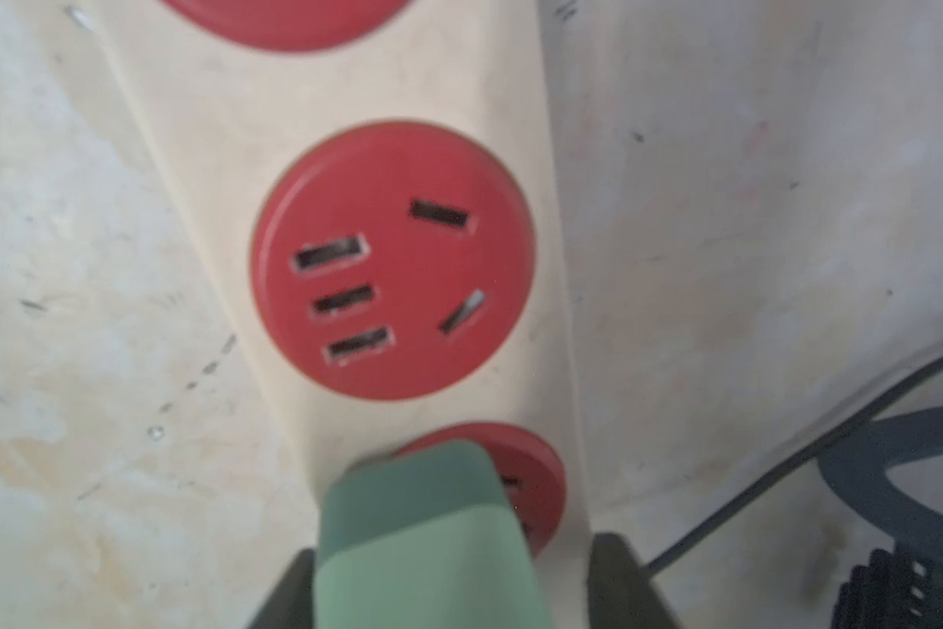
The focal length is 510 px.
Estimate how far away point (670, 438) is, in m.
0.13
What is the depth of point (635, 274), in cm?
10.9
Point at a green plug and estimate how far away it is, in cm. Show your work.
Position in the image: (422, 569)
Edges: (314, 565), (533, 565)
Span in the image = 533 - 314 = 219 px
True span ~ 2.9 cm
Depth = focal length * true span / span in the image = 510 * 2.9 / 219 = 6.8 cm
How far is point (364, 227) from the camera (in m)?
0.06
